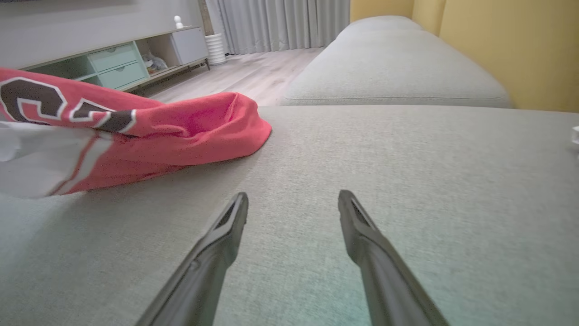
What's the range from the camera to the spot at (523, 234) in cm? Just the number.
Answer:
14.7
distance from camera to the spot at (406, 243) in cm? Just the number.
Answer:
15.4
Kindly provide the distance between the spot at (263, 205) and the spot at (407, 82). (in cm) Just the number.
Answer:
49.7
Could you figure out which of the spot at (263, 205) and the spot at (151, 91) is farther away?
Answer:
spot at (151, 91)
Which is nearer to us in this shot, the spot at (407, 82) or the spot at (530, 193)?
Answer:
spot at (530, 193)
